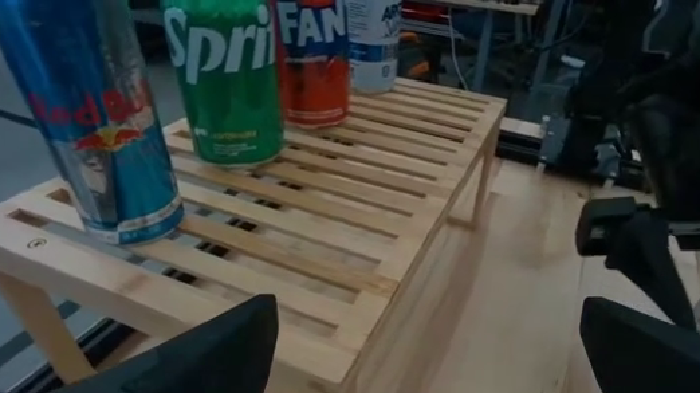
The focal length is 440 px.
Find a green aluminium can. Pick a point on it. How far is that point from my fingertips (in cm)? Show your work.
Where the fingertips would meet: pixel (441, 322), depth ~ 11.0 cm
Green aluminium can: pixel (220, 31), depth ~ 25.2 cm
Forward = object depth - fingertip depth = 25.2 - 11.0 = 14.2 cm
Right of the fingertips ~ -11.6 cm
Down from the fingertips ~ -14.4 cm
Straight-line distance = sqrt(forward**2 + right**2 + down**2) = sqrt(14.2**2 + (-11.6)**2 + (-14.4)**2) = 23.3 cm
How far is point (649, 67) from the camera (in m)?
0.378
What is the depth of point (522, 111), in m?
3.069
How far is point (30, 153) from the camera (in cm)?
228.0
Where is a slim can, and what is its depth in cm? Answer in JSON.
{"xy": [69, 44], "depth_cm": 17.7}
